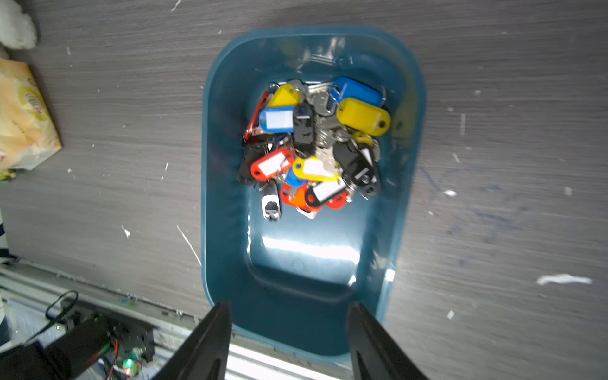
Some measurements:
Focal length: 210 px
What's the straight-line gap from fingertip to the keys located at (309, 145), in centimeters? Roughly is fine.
about 14 cm
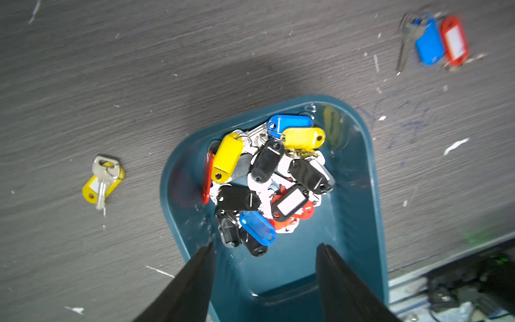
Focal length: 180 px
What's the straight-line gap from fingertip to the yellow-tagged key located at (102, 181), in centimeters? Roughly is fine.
about 18 cm
